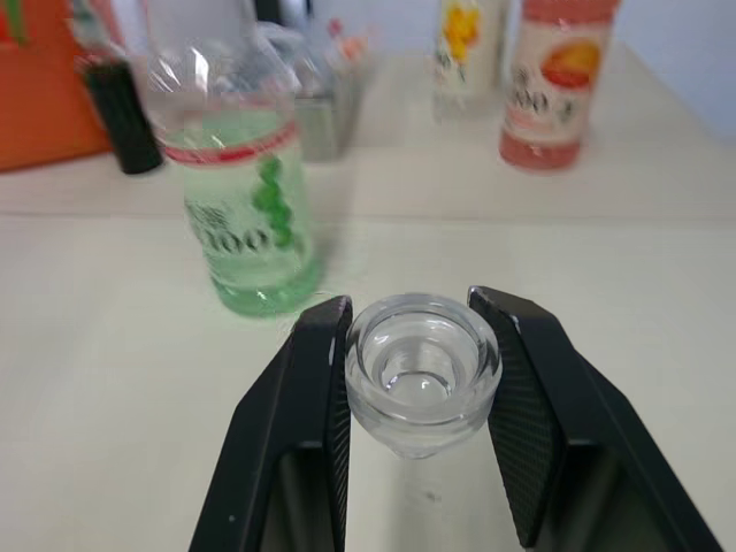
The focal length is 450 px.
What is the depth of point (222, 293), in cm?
26.4
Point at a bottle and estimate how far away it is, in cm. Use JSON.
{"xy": [566, 33], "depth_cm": 30.1}
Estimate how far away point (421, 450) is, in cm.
7.9
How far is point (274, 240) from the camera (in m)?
0.231
